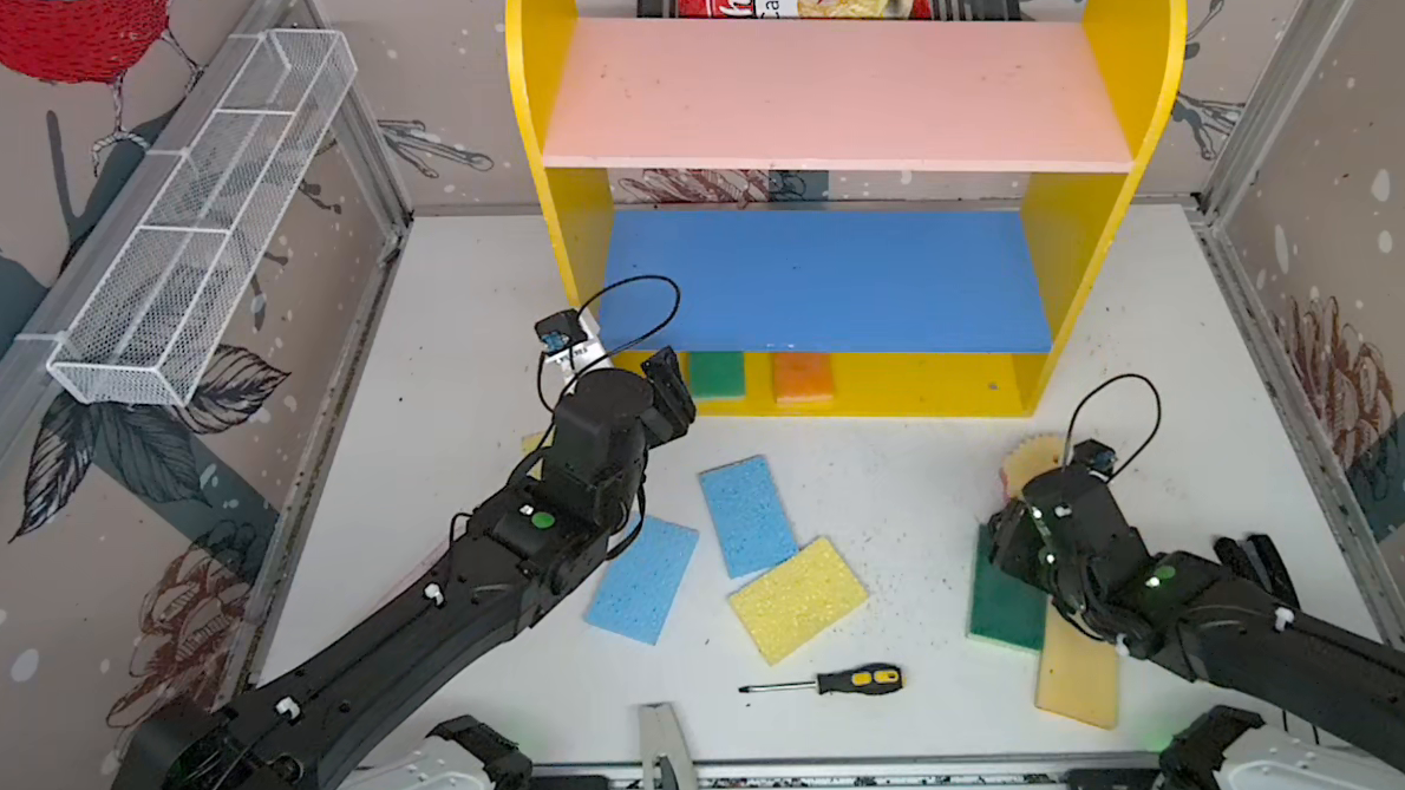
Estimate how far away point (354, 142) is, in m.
1.145
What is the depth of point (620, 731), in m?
0.797
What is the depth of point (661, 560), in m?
0.894
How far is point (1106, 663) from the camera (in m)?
0.828
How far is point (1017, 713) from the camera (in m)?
0.807
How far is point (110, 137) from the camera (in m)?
0.756
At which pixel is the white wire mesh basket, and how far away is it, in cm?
(158, 314), 72.1 cm
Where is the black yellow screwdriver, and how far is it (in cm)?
(867, 678), 81.0 cm
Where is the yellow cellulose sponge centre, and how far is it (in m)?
(801, 595), 0.870 m
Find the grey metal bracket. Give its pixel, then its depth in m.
(661, 733), 0.777 m
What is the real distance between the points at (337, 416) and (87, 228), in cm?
42.4
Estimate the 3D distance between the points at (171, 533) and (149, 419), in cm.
11.9
